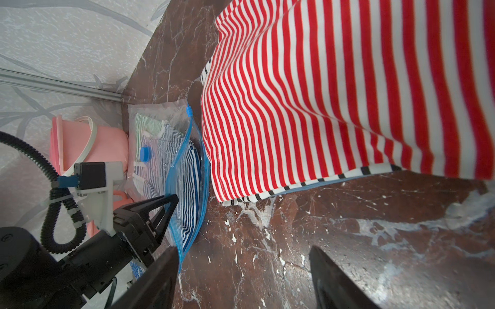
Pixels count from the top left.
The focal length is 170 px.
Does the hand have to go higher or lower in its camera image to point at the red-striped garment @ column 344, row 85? up
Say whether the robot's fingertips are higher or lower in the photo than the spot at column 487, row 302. Higher
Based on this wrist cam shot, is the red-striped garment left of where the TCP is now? No
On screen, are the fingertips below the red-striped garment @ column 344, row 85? Yes
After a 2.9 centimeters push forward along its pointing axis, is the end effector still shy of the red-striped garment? Yes
